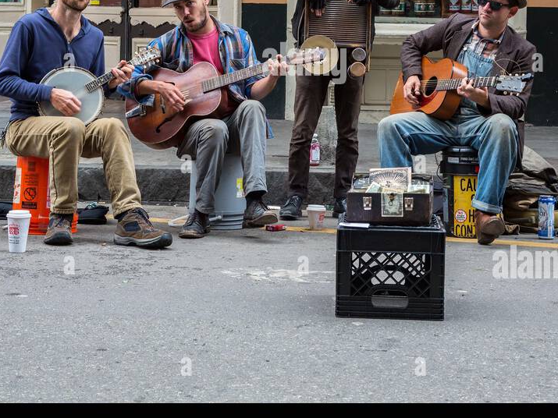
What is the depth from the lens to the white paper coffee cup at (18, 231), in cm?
587.1
